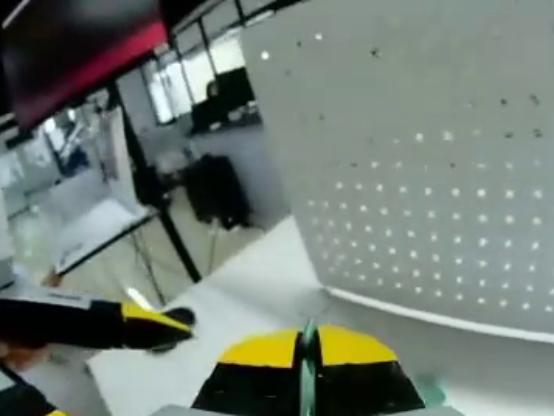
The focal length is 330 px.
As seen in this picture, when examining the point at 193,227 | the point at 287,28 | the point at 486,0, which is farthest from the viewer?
the point at 193,227

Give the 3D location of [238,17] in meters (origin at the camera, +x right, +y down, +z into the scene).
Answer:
(-0.611, -2.697, 4.130)

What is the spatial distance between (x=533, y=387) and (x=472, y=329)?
110 millimetres

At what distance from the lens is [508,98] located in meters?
0.19

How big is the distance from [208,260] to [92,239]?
5.787 feet

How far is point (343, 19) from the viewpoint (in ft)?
0.81

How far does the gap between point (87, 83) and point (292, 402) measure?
2.505 ft

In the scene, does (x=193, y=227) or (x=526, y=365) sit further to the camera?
(x=193, y=227)

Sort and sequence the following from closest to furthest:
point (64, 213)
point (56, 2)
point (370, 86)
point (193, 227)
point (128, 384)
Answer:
point (370, 86), point (128, 384), point (56, 2), point (193, 227), point (64, 213)

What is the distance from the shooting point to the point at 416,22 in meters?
0.21

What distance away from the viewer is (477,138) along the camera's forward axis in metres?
0.22

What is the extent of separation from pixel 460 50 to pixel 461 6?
34mm

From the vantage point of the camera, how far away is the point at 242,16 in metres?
4.06

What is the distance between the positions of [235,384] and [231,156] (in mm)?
2686

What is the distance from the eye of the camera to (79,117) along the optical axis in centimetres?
402.6

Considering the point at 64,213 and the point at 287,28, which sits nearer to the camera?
the point at 287,28

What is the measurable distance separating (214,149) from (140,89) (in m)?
3.15

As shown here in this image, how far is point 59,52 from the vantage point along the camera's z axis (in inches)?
23.13

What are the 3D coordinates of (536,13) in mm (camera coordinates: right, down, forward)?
(173, -127, 139)

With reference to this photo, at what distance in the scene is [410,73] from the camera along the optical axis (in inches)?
9.22

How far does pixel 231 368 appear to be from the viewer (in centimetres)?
7.9

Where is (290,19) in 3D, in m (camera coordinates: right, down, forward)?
(0.011, -0.183, 0.283)

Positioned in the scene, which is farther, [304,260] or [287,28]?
[304,260]
